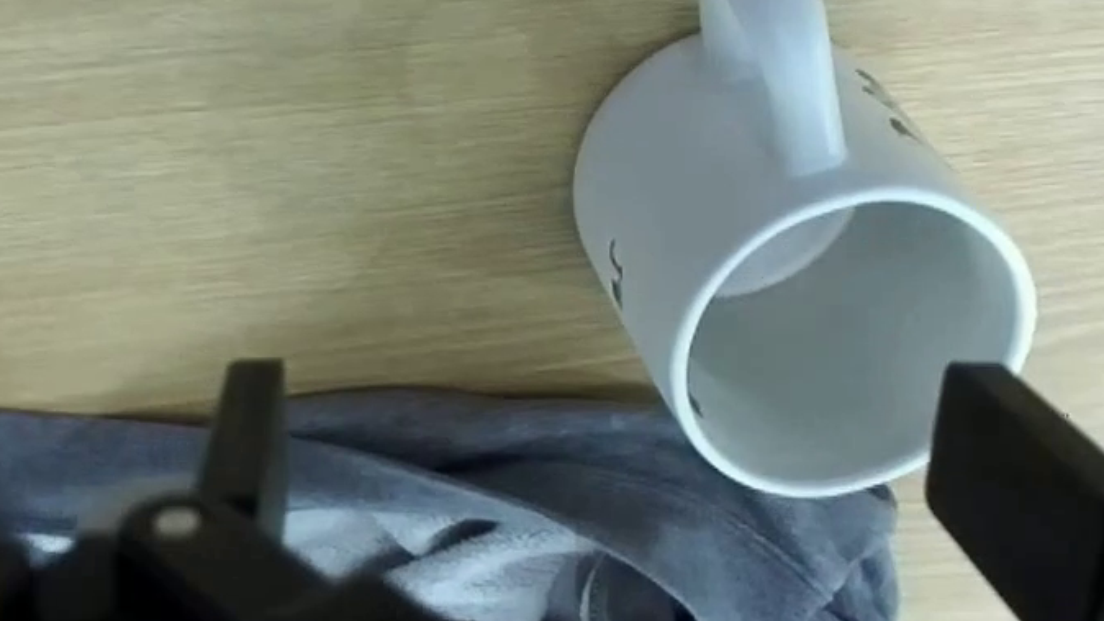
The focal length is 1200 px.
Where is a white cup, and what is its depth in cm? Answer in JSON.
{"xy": [809, 271], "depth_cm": 37.3}
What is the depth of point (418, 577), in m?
0.428
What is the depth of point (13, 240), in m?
0.379
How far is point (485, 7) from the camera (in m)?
0.350
